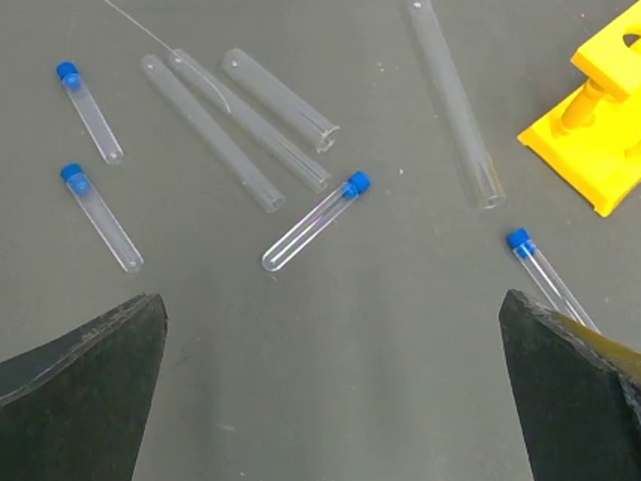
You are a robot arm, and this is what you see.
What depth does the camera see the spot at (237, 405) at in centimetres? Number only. 33.2
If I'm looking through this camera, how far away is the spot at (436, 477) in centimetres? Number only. 32.0
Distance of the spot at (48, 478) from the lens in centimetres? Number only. 9.2
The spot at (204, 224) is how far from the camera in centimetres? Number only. 37.2
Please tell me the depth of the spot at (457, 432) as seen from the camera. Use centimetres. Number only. 33.0
